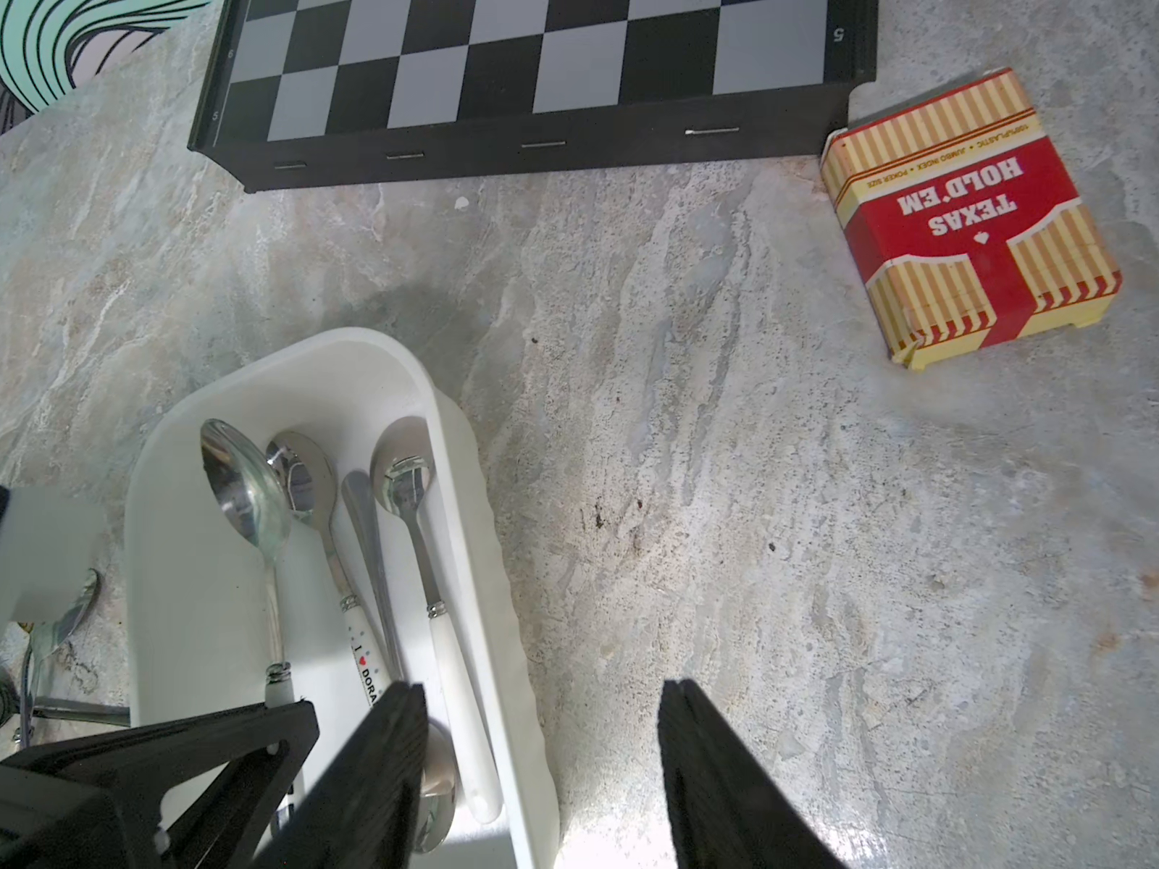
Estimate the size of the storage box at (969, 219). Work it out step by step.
Actual size ≈ 9.4 cm
Endpoints: (924, 102), (1015, 338)
Apparent size = sqrt((1015 - 924)^2 + (338 - 102)^2) = 253 px
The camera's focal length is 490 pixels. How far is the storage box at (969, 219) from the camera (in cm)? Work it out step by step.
Distance from the camera = focal length * actual size / apparent size = 490 * 9.4 / 253 = 18.2 cm
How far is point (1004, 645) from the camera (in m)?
0.175
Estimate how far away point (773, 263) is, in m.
0.217
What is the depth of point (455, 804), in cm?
21.9
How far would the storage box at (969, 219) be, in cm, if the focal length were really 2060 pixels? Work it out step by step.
Distance from the camera = focal length * actual size / apparent size = 2060 * 9.4 / 253 = 76.5 cm
